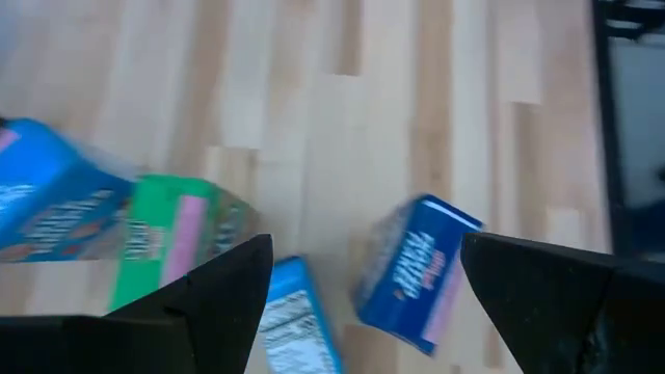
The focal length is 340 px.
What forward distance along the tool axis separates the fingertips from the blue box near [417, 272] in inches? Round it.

2 inches forward.

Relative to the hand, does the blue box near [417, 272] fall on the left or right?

I'm going with right.

